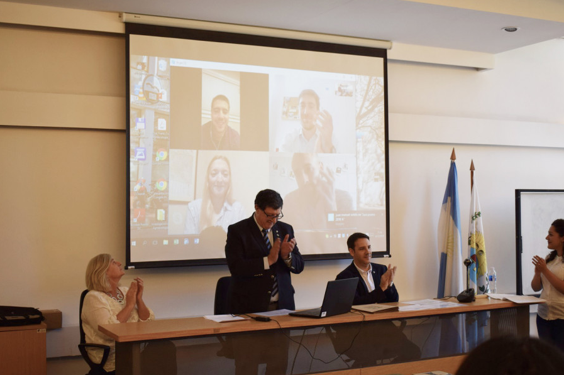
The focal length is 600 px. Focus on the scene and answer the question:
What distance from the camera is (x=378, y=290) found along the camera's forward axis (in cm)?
441

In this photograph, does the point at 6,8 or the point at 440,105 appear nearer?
the point at 6,8

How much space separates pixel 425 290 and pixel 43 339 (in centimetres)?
376

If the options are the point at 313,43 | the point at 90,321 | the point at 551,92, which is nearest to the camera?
the point at 90,321

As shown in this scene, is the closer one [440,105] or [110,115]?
[110,115]

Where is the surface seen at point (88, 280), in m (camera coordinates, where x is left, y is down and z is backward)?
(1.28, 0.62, -4.00)

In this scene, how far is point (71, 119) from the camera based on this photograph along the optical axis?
489cm

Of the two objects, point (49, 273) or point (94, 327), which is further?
point (49, 273)

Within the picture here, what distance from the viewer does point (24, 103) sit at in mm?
4759

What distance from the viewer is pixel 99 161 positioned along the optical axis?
16.5ft

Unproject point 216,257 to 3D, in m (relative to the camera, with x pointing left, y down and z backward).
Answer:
(0.57, 0.61, -5.26)

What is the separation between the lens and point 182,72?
204 inches

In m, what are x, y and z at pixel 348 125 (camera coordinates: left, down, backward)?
(-0.65, -0.60, -5.85)

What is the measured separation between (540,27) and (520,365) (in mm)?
5574

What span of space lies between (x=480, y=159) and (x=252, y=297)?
3557 mm

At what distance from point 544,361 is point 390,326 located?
10.6 feet

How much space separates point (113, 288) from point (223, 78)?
85.4 inches

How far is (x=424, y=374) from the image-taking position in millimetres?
3275

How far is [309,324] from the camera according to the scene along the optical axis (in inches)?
140

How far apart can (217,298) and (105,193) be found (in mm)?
1378

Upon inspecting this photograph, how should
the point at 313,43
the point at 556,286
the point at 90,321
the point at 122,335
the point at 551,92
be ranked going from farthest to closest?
1. the point at 551,92
2. the point at 313,43
3. the point at 556,286
4. the point at 90,321
5. the point at 122,335

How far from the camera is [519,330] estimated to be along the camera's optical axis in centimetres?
456

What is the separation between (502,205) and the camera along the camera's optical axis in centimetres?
669
